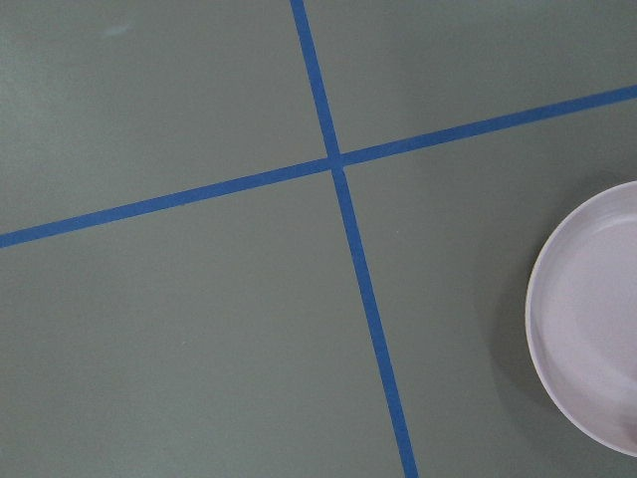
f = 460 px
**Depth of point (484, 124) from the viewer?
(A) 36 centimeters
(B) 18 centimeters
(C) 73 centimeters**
(A)

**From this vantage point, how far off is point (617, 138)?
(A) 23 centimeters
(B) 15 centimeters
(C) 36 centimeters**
(C)

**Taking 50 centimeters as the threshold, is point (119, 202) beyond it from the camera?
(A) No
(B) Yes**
(A)

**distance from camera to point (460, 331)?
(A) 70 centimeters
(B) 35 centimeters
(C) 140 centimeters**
(B)

